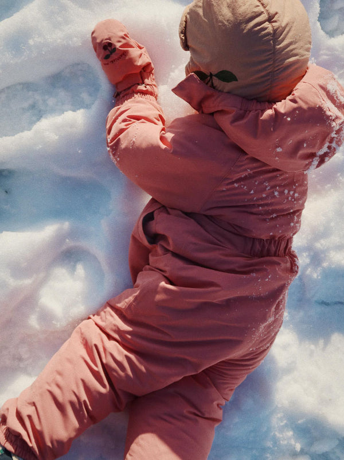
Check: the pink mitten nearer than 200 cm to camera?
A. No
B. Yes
B
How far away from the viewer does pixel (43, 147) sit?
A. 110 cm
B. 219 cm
A
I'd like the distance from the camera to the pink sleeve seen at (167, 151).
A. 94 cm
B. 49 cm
A
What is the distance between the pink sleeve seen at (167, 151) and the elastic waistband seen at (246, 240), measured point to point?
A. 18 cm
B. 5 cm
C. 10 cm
A
